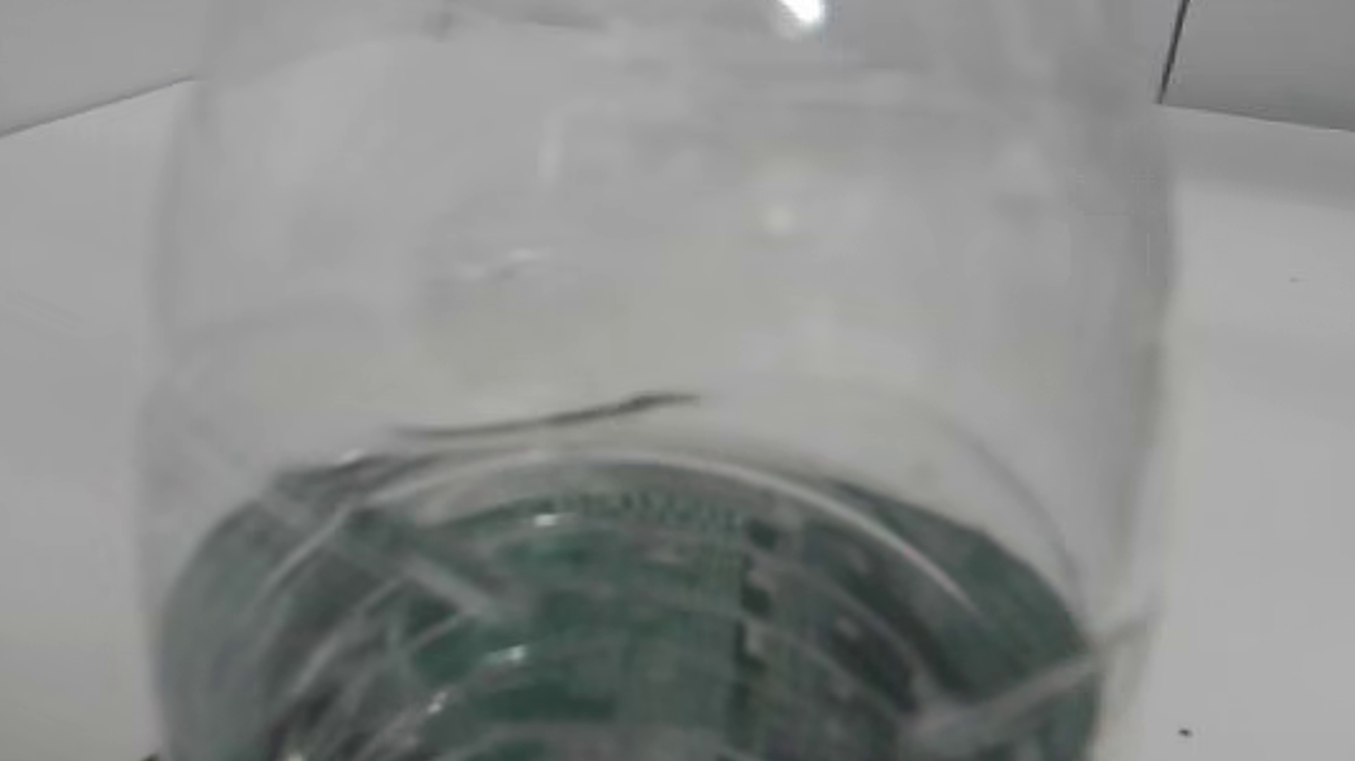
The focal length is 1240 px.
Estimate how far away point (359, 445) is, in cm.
28.2
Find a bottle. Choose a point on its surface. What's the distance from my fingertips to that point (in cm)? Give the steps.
Where the fingertips would meet: pixel (607, 734), depth ~ 12.0 cm
Bottle: pixel (648, 422), depth ~ 30.4 cm
Forward = object depth - fingertip depth = 30.4 - 12.0 = 18.4 cm
Right of the fingertips ~ 1.4 cm
Down from the fingertips ~ -2.2 cm
Total distance = sqrt(forward**2 + right**2 + down**2) = sqrt(18.4**2 + 1.4**2 + (-2.2)**2) = 18.6 cm
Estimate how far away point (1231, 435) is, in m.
0.31
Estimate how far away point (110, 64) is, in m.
0.52
